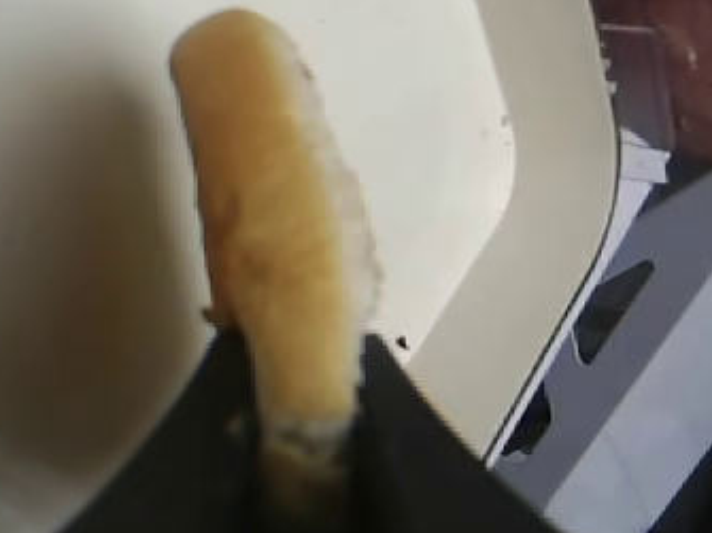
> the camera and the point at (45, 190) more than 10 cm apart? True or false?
true
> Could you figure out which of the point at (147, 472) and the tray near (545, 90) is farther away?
tray near (545, 90)
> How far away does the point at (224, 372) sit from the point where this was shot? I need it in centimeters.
10.5
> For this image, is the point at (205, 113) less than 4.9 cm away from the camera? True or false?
false
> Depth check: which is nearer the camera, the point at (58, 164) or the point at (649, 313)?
point at (58, 164)
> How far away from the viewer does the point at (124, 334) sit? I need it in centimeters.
17.3
